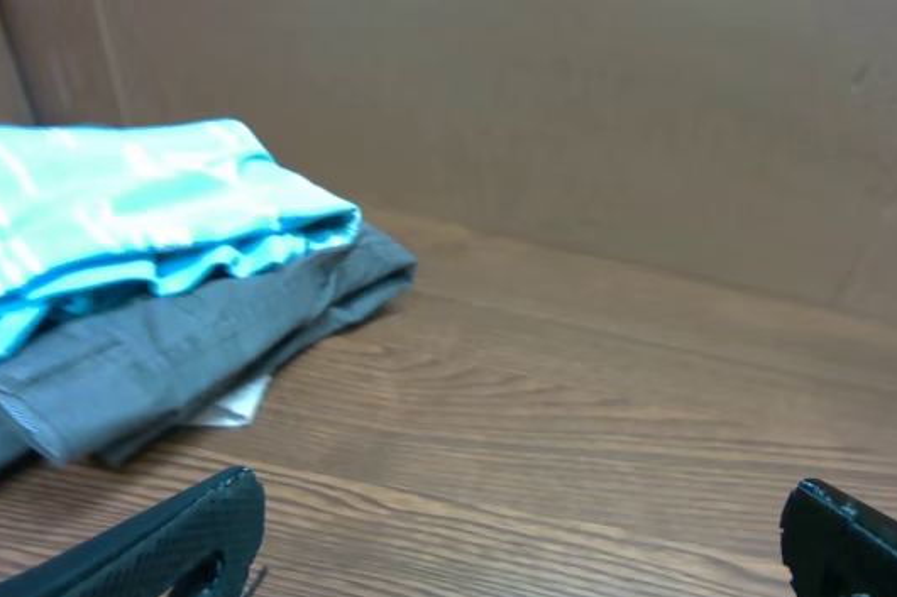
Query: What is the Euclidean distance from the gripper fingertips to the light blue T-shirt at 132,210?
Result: Around 11.8 in.
